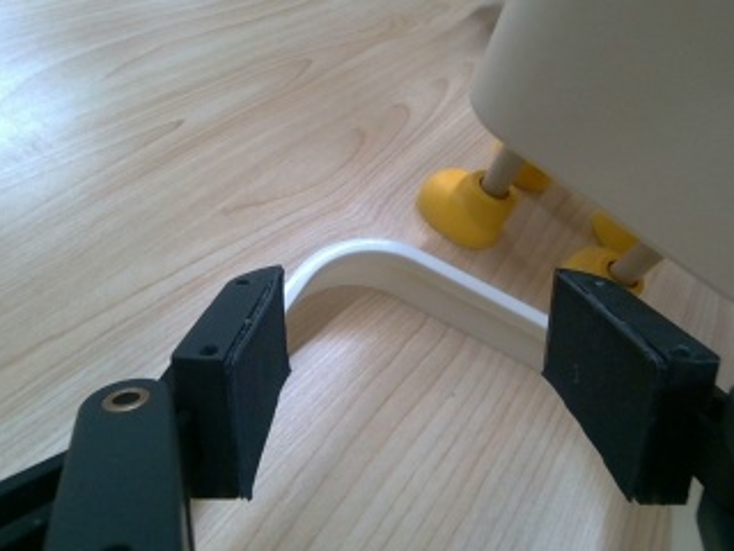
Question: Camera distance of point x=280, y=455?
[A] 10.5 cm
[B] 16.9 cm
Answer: [B] 16.9 cm

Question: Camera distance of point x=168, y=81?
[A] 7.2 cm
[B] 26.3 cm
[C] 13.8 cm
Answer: [B] 26.3 cm

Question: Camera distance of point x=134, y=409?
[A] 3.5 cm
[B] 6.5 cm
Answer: [B] 6.5 cm

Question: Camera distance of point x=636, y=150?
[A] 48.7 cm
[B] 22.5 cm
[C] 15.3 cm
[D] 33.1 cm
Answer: [C] 15.3 cm

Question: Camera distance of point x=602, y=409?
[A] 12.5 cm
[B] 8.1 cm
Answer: [B] 8.1 cm

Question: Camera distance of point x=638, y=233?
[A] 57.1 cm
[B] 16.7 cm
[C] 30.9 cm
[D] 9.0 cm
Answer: [B] 16.7 cm

